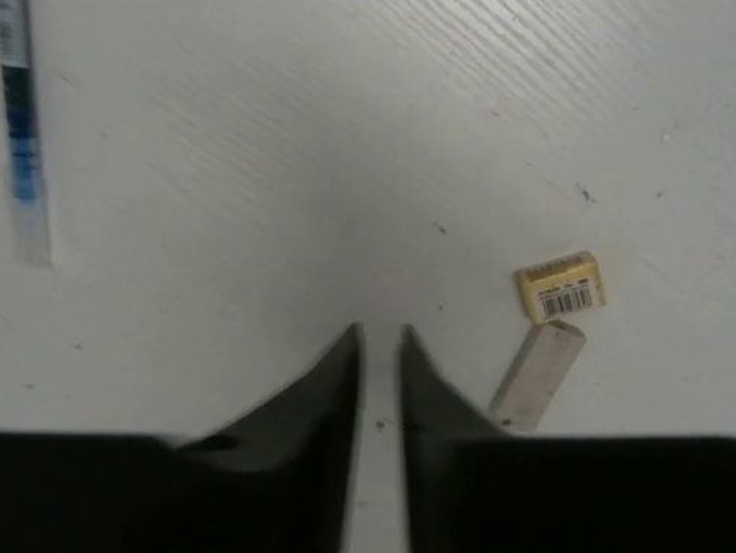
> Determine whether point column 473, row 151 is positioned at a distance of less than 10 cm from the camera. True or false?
false
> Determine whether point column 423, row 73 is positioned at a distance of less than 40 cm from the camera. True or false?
true
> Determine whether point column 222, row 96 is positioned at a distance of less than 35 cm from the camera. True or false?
true
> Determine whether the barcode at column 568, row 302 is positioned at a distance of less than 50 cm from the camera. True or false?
true
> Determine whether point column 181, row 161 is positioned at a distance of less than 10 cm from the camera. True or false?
false
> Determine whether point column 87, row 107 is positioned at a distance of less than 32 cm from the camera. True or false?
true
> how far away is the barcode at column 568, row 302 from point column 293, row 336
12 cm
